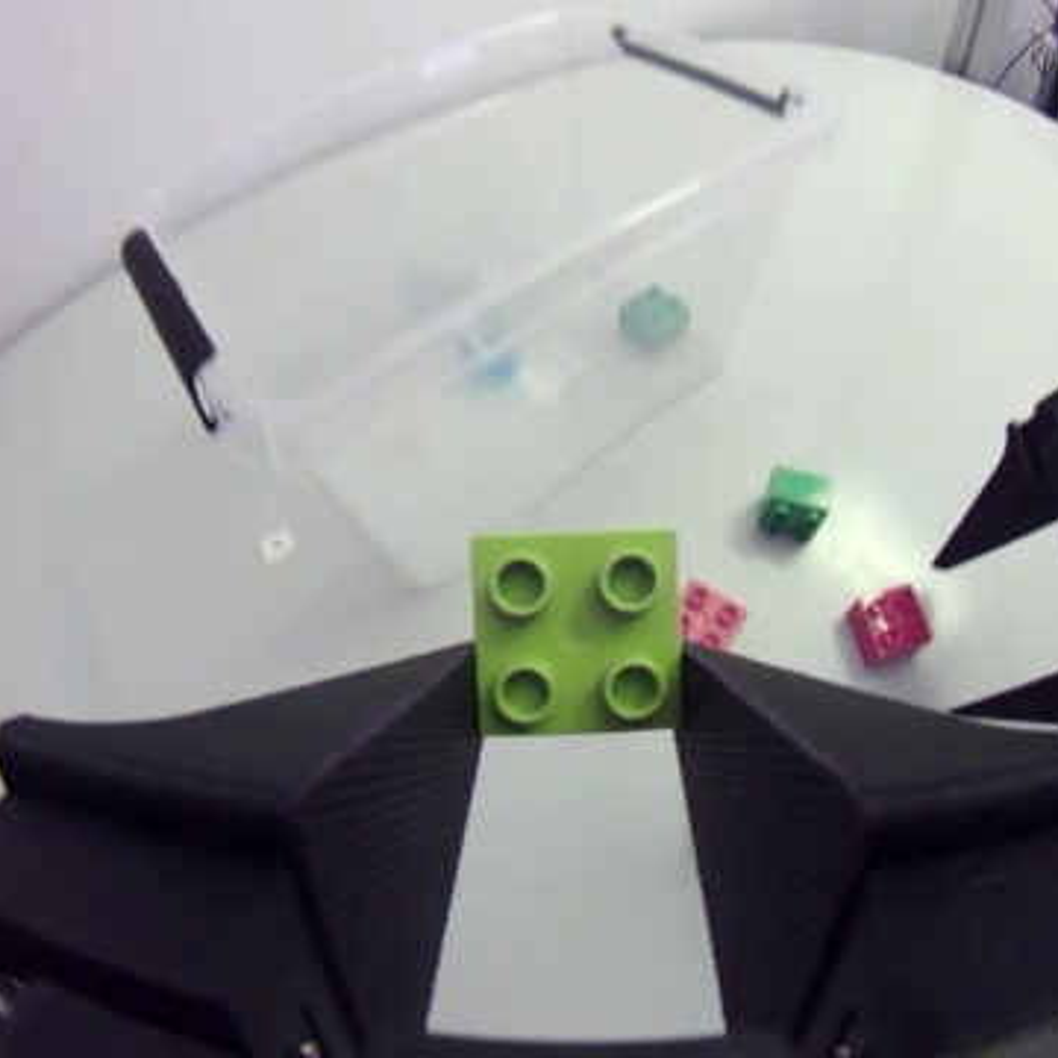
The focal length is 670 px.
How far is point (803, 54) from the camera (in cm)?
67.4
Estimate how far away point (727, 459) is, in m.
0.359
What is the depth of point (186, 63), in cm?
40.3
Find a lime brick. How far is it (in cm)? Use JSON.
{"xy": [580, 624], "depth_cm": 10.2}
